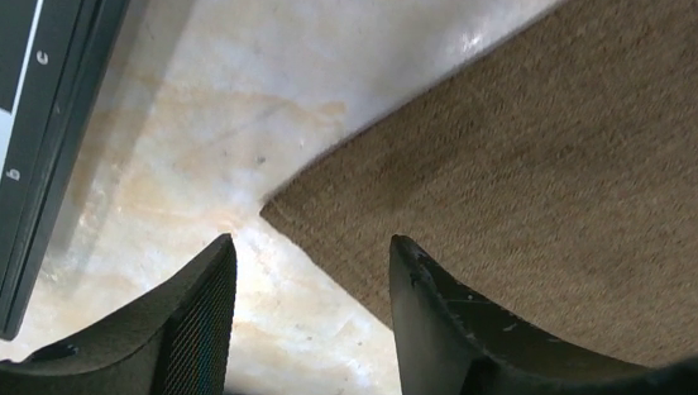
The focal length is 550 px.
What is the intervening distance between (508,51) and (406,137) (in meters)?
0.033

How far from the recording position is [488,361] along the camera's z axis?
7.0 centimetres

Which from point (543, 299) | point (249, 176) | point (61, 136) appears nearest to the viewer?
point (61, 136)

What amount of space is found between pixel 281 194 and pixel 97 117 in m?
0.055

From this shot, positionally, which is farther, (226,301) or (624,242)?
(624,242)

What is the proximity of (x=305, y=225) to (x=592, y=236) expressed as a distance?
8.6 centimetres

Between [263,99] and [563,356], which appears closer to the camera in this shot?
[563,356]

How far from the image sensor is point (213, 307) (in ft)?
0.367

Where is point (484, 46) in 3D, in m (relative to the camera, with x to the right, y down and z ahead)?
(0.032, -0.036, 0.132)

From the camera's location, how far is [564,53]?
0.133 m

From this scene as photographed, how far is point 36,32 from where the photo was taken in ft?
0.354

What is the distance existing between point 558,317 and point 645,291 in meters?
0.028

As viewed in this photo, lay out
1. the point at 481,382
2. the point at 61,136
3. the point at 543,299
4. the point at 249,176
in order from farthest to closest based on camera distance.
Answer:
the point at 543,299 > the point at 249,176 > the point at 61,136 > the point at 481,382

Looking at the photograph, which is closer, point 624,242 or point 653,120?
point 653,120

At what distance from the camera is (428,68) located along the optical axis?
136 millimetres

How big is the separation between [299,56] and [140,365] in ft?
0.287

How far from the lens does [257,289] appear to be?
0.185m

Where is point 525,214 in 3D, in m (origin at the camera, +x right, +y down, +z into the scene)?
(0.051, 0.005, 0.163)

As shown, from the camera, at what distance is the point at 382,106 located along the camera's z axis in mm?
142

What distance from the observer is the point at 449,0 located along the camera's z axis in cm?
12.5

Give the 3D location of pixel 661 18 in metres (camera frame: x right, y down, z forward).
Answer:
(0.071, -0.041, 0.128)

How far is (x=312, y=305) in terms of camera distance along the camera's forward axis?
189 mm

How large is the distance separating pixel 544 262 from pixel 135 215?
0.127 meters
